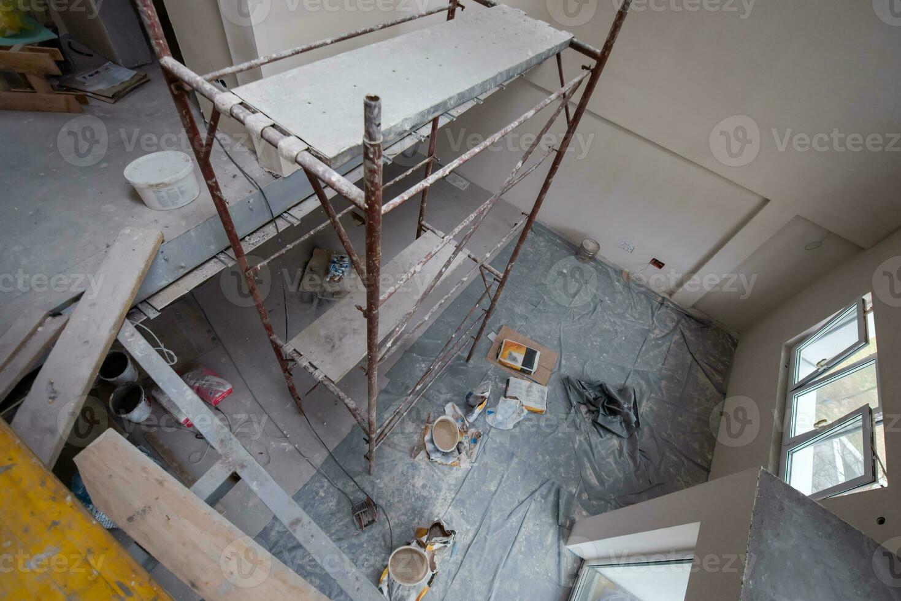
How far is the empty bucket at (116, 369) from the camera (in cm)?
321.7
